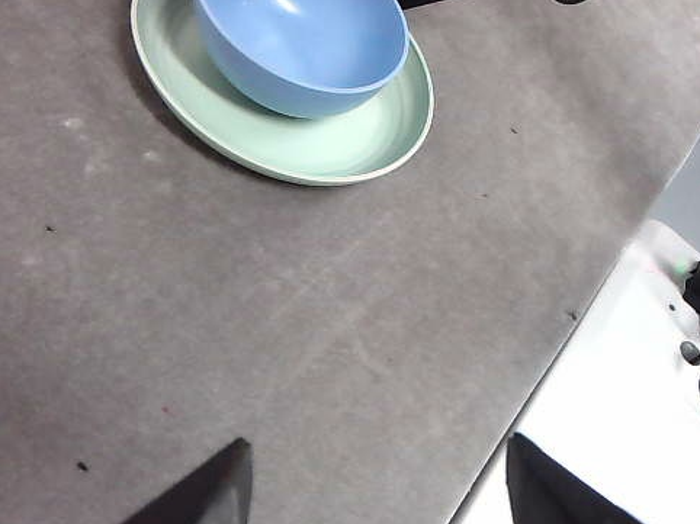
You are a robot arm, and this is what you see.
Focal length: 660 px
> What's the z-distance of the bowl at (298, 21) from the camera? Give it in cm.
47.5
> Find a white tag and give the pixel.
Not in view
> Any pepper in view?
No
